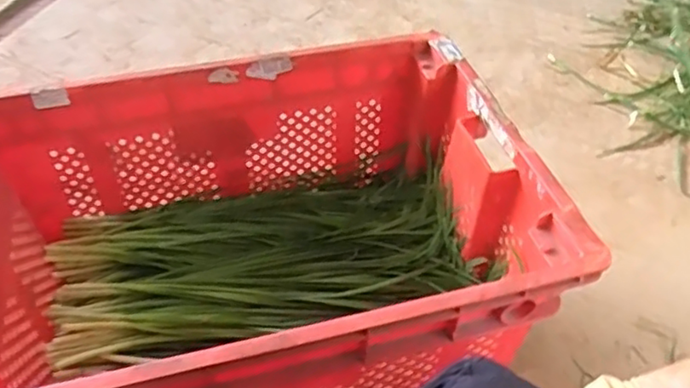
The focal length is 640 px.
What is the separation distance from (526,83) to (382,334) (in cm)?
87.8

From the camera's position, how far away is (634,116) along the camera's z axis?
47.78 inches

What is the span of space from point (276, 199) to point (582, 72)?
0.779 metres

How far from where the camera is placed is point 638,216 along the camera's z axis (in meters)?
1.041

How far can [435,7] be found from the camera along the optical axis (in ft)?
4.924

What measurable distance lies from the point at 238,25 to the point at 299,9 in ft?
0.481

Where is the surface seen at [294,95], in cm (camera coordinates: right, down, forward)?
(-6.7, -13.1, 84.6)

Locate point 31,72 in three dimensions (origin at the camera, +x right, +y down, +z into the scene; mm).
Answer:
(-655, -254, 1328)

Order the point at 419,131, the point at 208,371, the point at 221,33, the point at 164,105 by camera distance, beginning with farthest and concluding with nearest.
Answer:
the point at 221,33 → the point at 419,131 → the point at 164,105 → the point at 208,371

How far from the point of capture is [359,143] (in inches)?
36.54

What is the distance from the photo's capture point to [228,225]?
842mm

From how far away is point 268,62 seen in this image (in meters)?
0.805

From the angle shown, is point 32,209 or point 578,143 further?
point 578,143

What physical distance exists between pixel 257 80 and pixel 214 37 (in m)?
0.705

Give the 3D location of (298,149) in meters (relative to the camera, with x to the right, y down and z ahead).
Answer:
(-0.066, -0.064, 0.908)

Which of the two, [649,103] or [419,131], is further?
[649,103]

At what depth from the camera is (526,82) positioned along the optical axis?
1.290 m

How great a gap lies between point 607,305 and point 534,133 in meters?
0.376

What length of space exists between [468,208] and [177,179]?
40.2 cm

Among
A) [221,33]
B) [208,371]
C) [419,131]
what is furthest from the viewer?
[221,33]

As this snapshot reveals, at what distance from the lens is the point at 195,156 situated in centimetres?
86.5

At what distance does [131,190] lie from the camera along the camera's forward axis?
34.14 inches

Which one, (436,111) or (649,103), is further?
(649,103)
